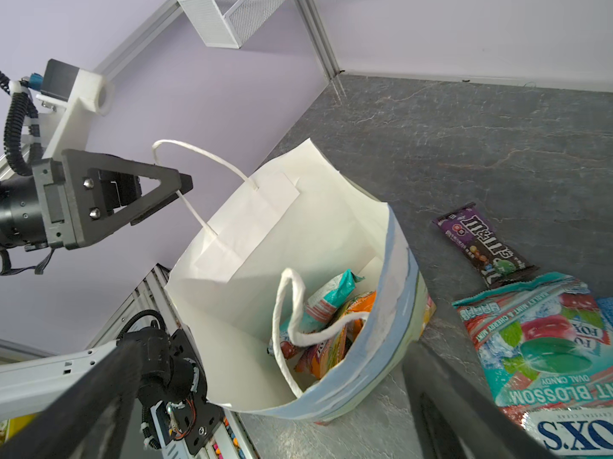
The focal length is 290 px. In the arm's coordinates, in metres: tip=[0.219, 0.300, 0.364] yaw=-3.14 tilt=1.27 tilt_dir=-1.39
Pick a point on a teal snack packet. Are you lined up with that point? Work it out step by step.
Teal snack packet: pixel (568, 383)
Going straight down, the gripper lands at: (429, 451)
Offset right in the picture: about 0.142 m
Offset up in the picture: about 0.040 m
Picture right, in the arm's axes = (cos(yaw), sin(yaw)) = (cos(-3.14), sin(-3.14)) = (-1.000, -0.002)
Picture up, in the arm's axes = (-sin(yaw), cos(yaw)) = (0.002, -1.000)
Move = offset right * picture right + offset up * picture up = 0.142 * (-1.000, -0.002) + 0.040 * (0.002, -1.000) = (-0.142, -0.040) m
New position = tip + move = (0.219, 0.300) + (-0.142, -0.040) = (0.077, 0.260) m
Length of the move = sqrt((-0.142)^2 + (-0.040)^2) = 0.148 m
Lined up (within 0.02 m)? 0.148 >= 0.02, so no
